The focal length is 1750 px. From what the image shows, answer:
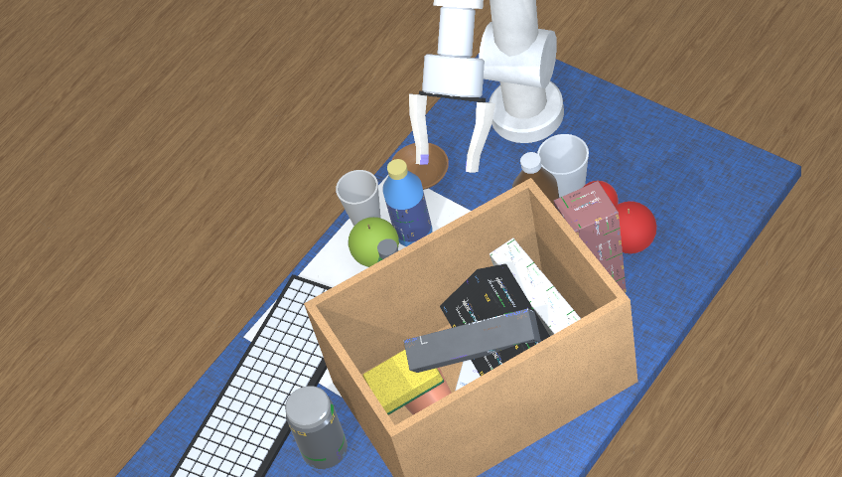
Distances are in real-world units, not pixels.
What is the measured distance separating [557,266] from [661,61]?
57.78 inches

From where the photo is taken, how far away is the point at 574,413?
255.0cm

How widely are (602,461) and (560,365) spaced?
3.354 feet

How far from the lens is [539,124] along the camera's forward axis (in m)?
2.847

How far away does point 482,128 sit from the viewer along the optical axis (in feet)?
8.093

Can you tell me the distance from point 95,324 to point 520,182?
4.844ft

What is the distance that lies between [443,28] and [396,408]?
54.9cm

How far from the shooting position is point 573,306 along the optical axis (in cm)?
265.0

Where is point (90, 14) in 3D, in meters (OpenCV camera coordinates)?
(-0.817, -0.554, 4.335)

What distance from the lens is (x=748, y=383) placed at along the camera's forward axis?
3.461 m

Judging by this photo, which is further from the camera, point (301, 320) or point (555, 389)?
point (301, 320)

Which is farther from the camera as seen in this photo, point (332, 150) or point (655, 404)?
point (332, 150)

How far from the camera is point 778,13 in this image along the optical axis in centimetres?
400.4

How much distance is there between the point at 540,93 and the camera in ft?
9.283

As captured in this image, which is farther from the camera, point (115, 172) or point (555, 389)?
point (115, 172)

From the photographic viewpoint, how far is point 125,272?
385.1 cm

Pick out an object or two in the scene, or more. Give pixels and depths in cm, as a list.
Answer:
- jar (316,427): 248.1 cm
- cup (565,161): 280.1 cm

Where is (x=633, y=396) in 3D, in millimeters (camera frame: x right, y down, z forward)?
(313, 231, 2569)
